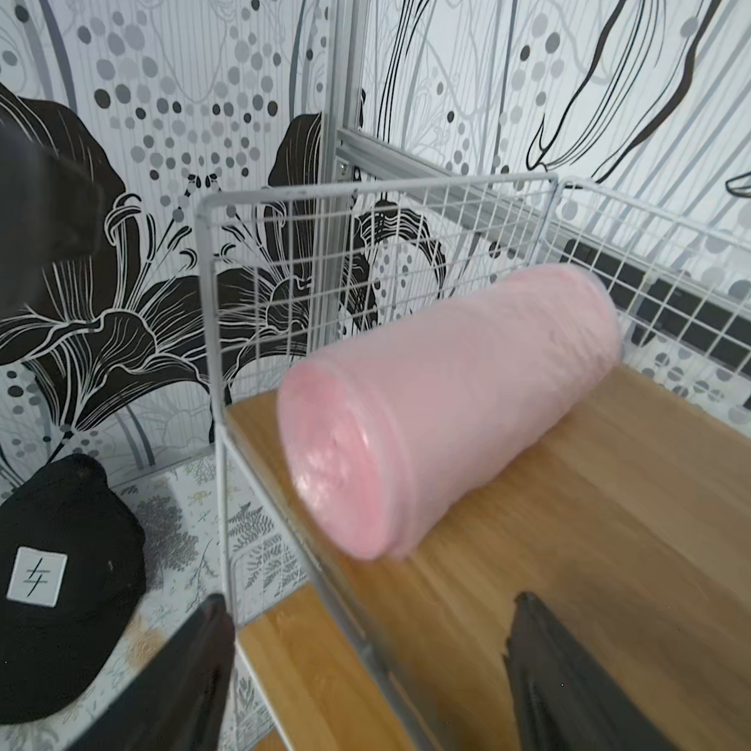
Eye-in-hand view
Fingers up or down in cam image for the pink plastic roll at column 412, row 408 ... up
